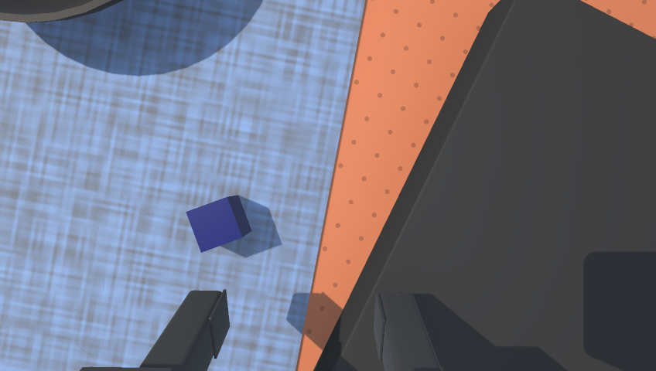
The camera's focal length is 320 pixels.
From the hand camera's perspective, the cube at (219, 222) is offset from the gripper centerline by 0.9 in up.
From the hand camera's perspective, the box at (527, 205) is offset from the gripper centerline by 1.3 in up.
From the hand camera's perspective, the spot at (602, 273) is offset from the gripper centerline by 0.2 in up.
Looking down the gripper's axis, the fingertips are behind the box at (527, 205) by 0.9 in.
